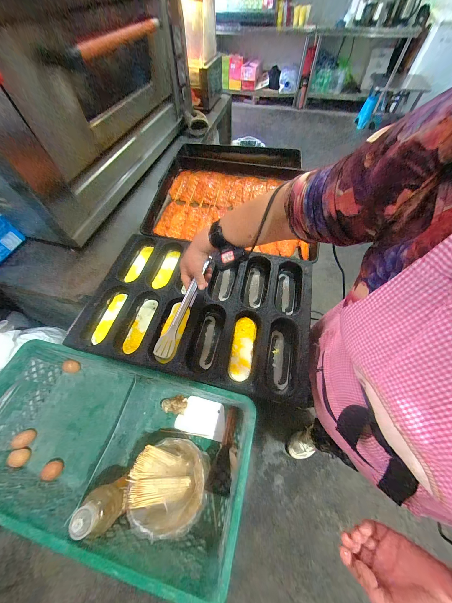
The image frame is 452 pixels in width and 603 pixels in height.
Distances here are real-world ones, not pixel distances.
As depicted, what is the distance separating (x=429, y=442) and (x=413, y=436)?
0.40 inches

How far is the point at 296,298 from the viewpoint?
0.58 metres

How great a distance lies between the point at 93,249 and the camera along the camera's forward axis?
2.488 feet

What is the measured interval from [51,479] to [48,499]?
0.09 metres

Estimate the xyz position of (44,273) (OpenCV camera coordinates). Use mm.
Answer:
(-637, -100, 702)

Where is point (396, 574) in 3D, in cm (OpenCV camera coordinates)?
(21.1, 33.7, 24.7)

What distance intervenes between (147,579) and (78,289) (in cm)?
71.2

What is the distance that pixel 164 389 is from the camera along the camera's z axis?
64.9 centimetres

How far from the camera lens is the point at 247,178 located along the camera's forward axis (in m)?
0.79

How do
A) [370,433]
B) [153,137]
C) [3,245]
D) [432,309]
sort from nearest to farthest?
[432,309] → [370,433] → [3,245] → [153,137]

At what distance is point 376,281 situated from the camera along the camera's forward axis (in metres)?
0.22

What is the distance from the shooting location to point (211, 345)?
530mm

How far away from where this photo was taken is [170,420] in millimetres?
607

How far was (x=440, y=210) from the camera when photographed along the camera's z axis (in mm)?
169

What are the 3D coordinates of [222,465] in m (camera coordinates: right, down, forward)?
(-0.009, 0.443, 0.539)

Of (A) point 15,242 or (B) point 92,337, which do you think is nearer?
(B) point 92,337

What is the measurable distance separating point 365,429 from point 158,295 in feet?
1.72

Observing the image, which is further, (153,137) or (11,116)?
(153,137)

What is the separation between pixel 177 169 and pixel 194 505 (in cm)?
107.8

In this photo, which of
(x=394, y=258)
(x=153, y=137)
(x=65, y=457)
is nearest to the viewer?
(x=394, y=258)

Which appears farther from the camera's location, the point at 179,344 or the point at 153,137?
the point at 153,137

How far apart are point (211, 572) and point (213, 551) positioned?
0.07 metres

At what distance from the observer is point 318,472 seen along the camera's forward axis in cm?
93.6
